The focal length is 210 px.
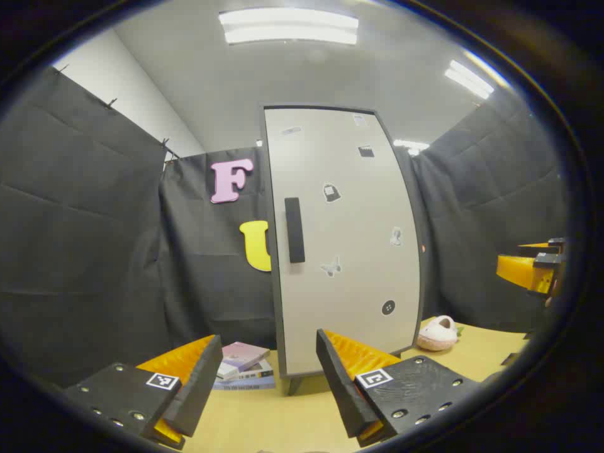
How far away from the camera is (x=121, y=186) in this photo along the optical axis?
698mm

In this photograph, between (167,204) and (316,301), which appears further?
(167,204)

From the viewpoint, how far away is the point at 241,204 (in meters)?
1.164

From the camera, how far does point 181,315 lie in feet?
2.853

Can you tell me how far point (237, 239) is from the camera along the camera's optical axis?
106.9 centimetres

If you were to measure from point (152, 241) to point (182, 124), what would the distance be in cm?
219.3

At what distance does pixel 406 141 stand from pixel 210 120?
3.023 metres

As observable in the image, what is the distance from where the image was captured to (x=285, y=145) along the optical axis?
49.8 cm

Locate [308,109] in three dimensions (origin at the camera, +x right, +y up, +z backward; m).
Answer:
(0.041, 0.427, -0.547)

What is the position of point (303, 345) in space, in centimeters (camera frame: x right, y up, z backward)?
(1.8, -31.8, -39.9)

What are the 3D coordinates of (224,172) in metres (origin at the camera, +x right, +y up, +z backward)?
(-0.506, 0.417, -1.234)

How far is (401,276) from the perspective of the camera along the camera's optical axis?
47.0cm

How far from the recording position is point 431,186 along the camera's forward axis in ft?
3.963

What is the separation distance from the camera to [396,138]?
2.639 m

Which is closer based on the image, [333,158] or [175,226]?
[333,158]

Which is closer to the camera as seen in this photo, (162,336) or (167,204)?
(162,336)

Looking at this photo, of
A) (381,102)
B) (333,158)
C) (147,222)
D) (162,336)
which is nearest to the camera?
(333,158)

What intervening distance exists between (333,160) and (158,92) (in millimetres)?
2448

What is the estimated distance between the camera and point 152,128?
137.8 cm

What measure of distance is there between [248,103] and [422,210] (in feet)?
7.883

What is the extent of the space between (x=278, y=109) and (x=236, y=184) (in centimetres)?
77.7

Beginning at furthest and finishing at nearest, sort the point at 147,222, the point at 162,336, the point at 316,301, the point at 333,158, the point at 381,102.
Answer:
the point at 381,102
the point at 147,222
the point at 162,336
the point at 333,158
the point at 316,301

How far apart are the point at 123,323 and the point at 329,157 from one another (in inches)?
43.71
